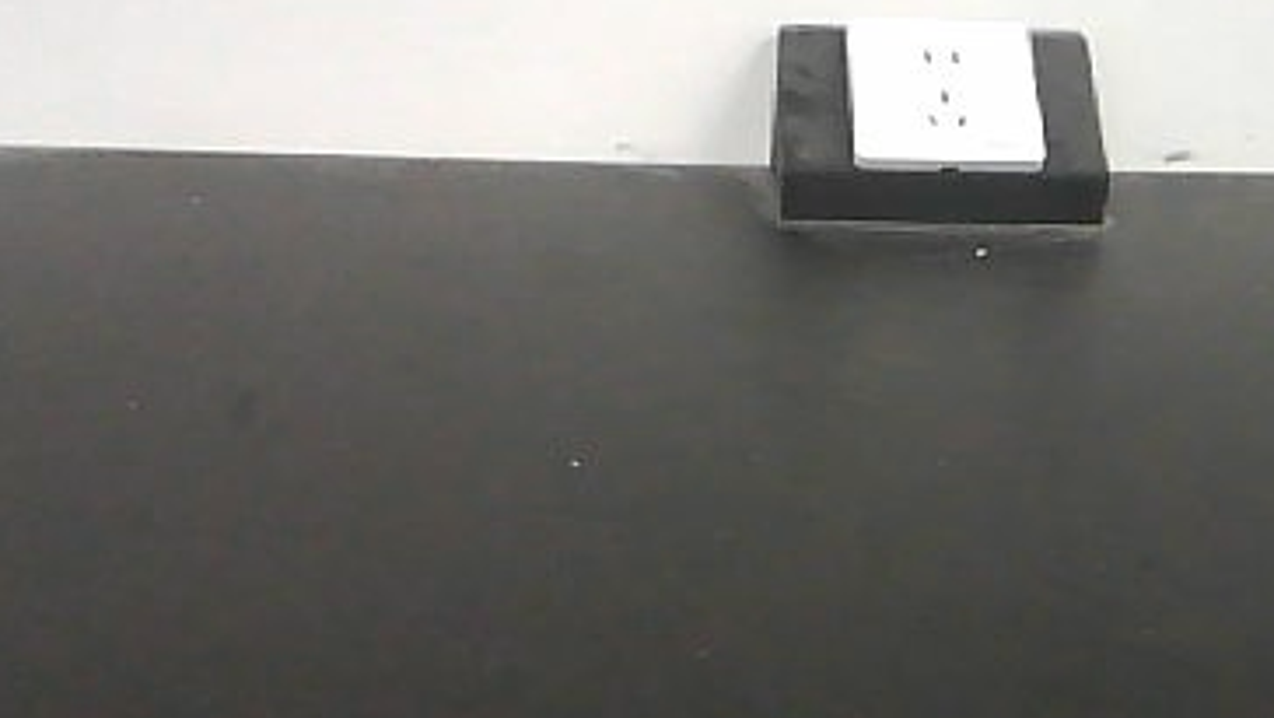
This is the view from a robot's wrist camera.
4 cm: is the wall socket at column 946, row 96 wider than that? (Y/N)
Y

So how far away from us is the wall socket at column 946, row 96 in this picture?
78.1 cm

